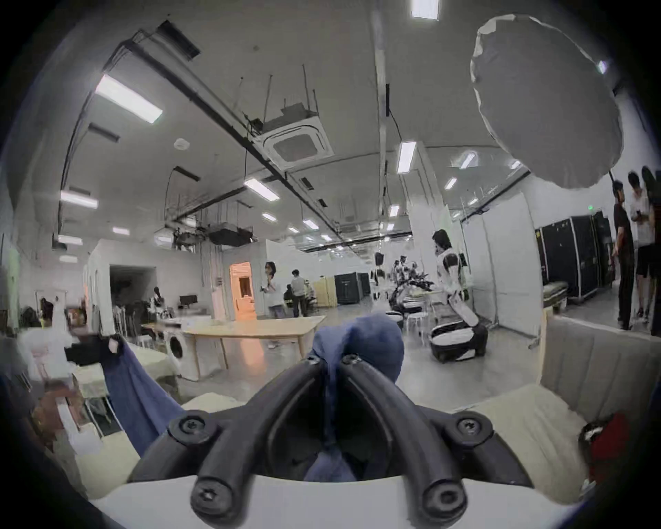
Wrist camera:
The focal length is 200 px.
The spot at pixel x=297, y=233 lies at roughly 8.87 metres from the camera.
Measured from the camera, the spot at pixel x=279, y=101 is 3.36 metres away.
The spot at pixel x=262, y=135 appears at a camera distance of 2.31 metres.
